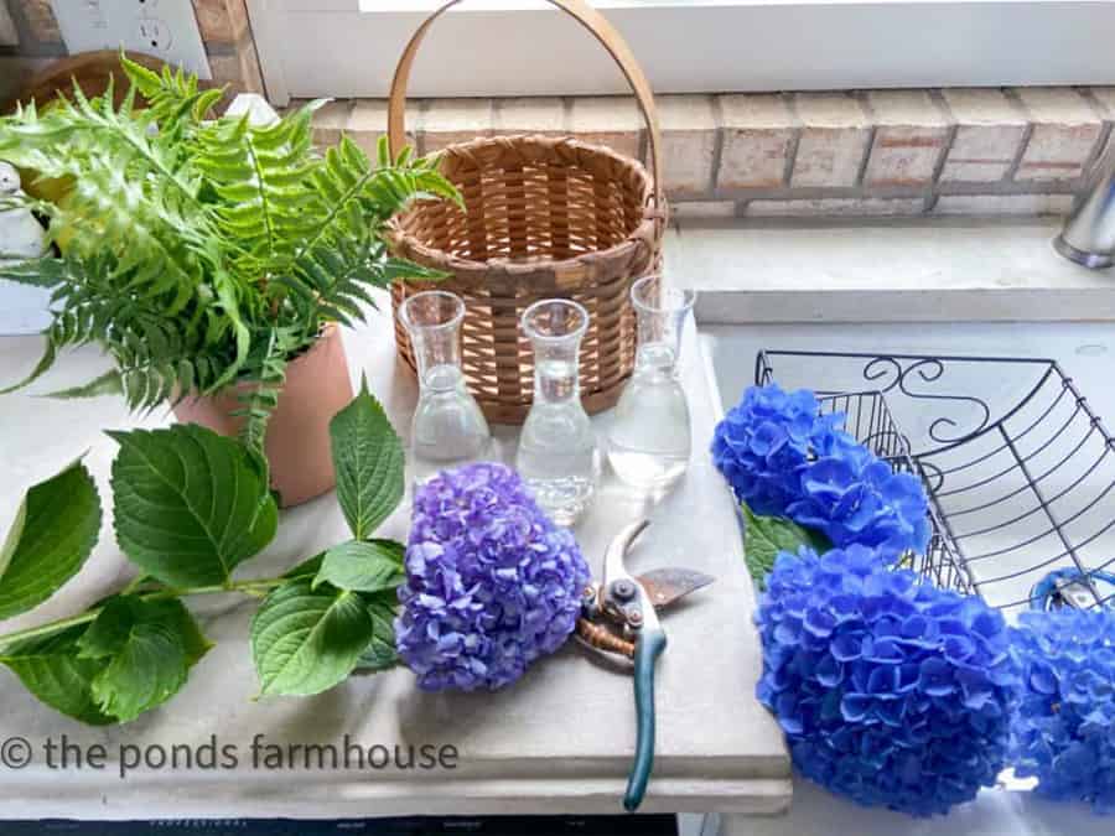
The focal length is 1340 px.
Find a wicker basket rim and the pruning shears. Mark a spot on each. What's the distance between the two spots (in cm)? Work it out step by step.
Wicker basket rim: pixel (544, 263), depth ≈ 94.5 cm
Pruning shears: pixel (634, 634), depth ≈ 85.4 cm
Difference in the image plane ≈ 25.4 cm
Depth difference = 94.5 - 85.4 = 9.1 cm
Straight-line distance = √(difference in the image plane² + depth difference²) = √(25.4² + 9.1²) = 27.0 cm
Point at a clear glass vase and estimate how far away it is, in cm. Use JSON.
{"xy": [558, 415], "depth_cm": 92.4}
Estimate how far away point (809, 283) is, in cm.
121.7
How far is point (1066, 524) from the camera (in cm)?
124.1
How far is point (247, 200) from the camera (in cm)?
83.2
